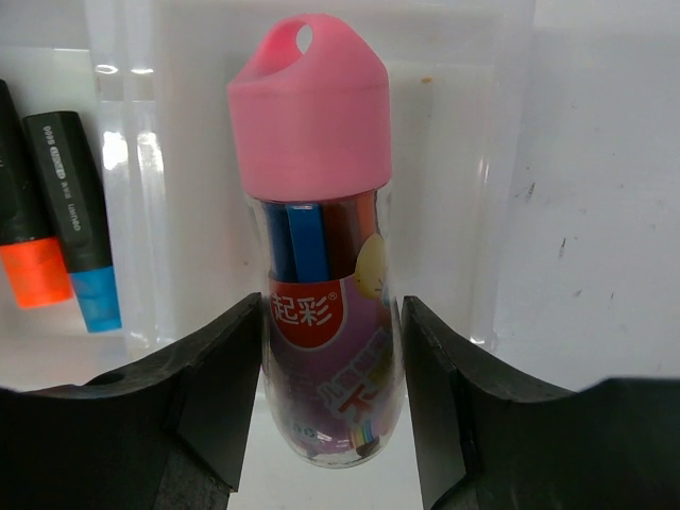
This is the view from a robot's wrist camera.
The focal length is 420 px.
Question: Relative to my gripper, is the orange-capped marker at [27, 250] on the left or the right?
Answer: Pretty sure it's left.

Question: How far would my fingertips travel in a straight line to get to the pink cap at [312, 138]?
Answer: I'd put it at 6.3 cm.

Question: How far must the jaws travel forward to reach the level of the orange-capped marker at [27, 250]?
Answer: Around 4.2 cm to go.

